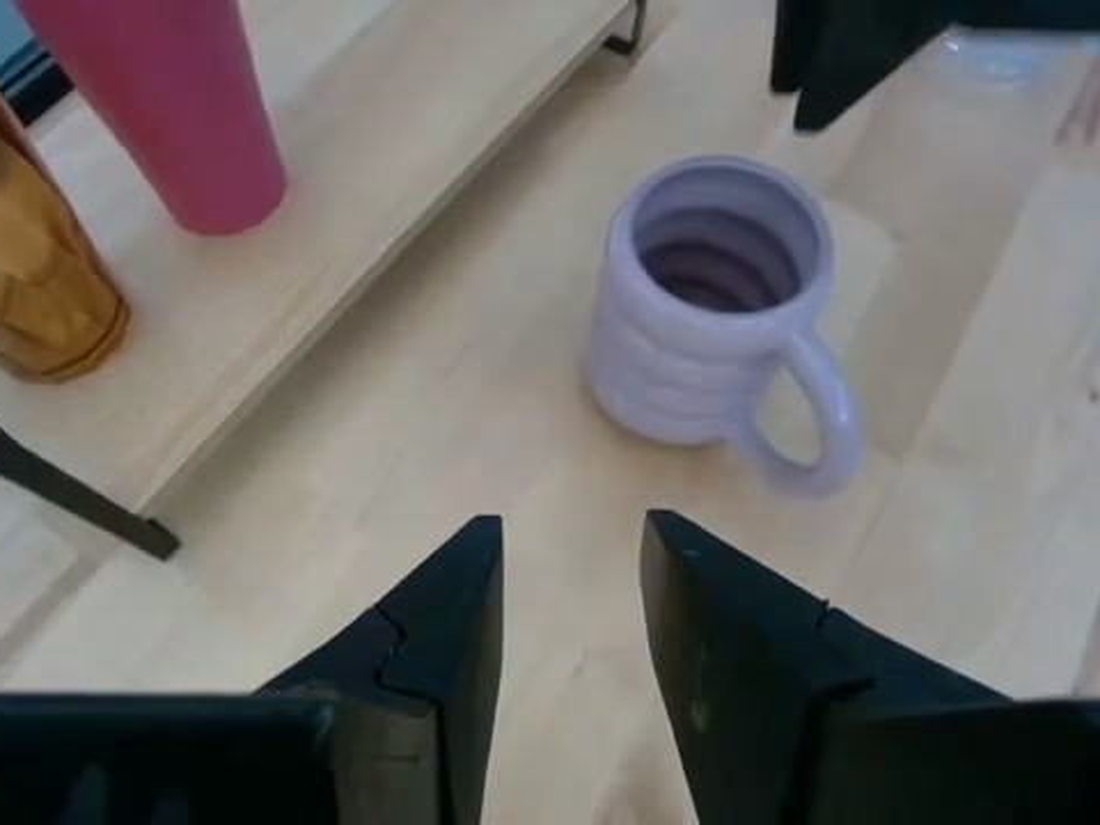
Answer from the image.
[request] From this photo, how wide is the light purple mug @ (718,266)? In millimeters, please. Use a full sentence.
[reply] In reality, the light purple mug @ (718,266) is 84 millimeters wide.
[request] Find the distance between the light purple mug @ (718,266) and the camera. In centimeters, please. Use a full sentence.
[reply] Along the camera's viewing axis, the light purple mug @ (718,266) is 32.2 centimeters out.
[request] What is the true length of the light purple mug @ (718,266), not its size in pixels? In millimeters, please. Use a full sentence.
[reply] At its longest, the light purple mug @ (718,266) measures roughly 121 millimeters.
